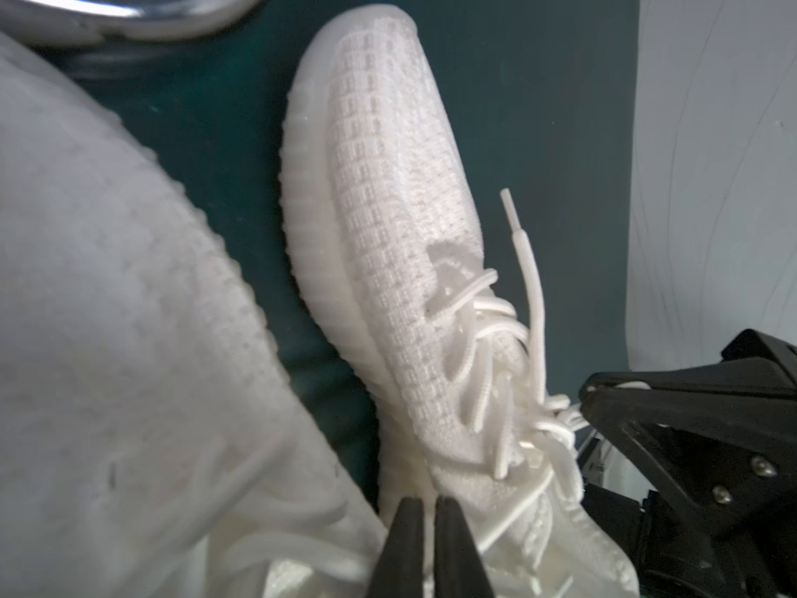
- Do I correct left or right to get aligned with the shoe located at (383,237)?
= left
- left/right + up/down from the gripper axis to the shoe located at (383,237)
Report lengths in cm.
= 1.4 to the left / 5.9 up
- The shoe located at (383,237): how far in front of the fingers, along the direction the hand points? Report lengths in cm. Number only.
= 4.1
